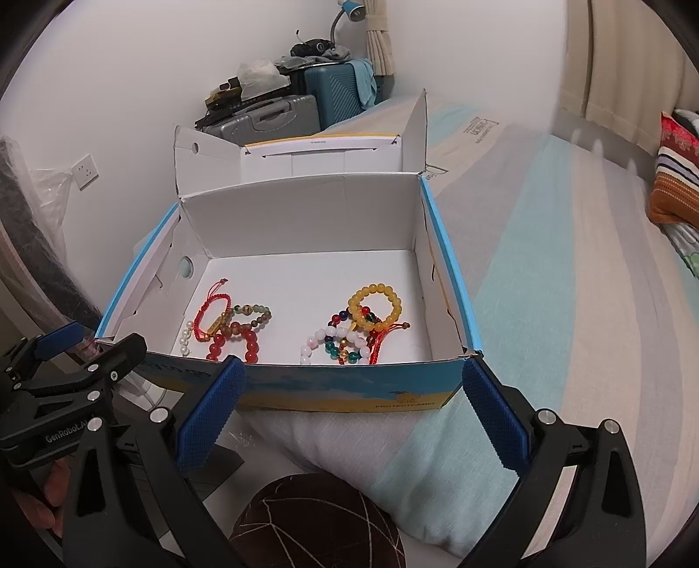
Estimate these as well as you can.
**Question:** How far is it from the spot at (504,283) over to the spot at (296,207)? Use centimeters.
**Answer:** Roughly 29.4 cm

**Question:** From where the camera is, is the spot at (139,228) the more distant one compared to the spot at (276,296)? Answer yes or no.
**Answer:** Yes

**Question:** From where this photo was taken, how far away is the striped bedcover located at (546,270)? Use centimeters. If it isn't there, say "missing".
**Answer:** Roughly 33.8 cm

